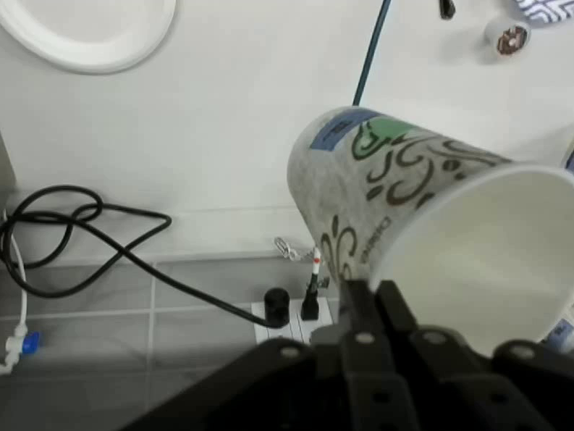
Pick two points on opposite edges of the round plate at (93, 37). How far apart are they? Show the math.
True size ≈ 18.2 cm
Edges: (13, 36), (163, 36)
Size in pixels = 163 − 13 = 150 px
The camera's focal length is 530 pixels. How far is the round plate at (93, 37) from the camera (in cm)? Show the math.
Distance = focal length × true size ÷ size in pixels = 530 × 18.2 ÷ 150 = 64.3 cm
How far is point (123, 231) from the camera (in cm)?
86.7
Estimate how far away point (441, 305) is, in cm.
22.6
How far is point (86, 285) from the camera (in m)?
0.762
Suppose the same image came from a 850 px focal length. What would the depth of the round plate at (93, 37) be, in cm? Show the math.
Distance = focal length × true size ÷ size in pixels = 850 × 18.2 ÷ 150 = 103.1 cm
